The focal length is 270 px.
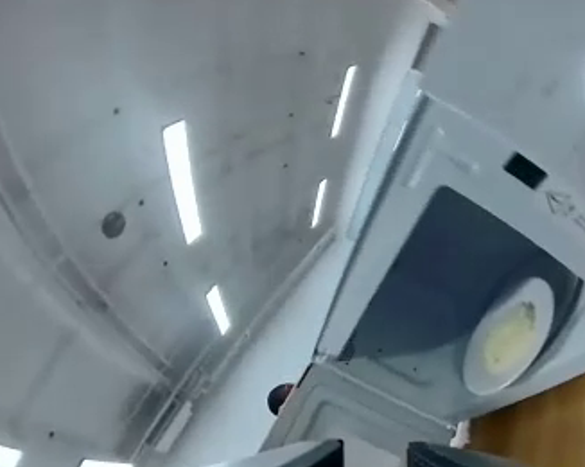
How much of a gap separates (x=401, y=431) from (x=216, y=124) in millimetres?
3894

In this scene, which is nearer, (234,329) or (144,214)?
(144,214)

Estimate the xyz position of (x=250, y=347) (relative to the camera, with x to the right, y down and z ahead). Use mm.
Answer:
(-901, 2148, 5083)

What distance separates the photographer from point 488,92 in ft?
0.313

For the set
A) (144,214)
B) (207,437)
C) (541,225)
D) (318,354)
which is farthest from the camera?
(207,437)

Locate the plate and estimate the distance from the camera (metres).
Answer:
[508,334], 0.225 metres

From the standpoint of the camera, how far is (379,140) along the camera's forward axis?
5168mm

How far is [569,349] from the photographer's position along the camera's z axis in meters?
0.139

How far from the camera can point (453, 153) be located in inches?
5.50

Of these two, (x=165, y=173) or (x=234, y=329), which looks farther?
(x=234, y=329)

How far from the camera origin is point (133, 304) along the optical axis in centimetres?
344.4

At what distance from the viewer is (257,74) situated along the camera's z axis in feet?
12.281

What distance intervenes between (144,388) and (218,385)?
1333mm

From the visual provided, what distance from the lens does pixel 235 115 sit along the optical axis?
384.3 centimetres

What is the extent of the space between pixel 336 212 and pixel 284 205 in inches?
48.95

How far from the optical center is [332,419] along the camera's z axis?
287 millimetres

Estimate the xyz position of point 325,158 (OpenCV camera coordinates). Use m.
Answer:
(0.675, -1.634, 6.105)

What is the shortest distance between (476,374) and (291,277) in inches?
222.40
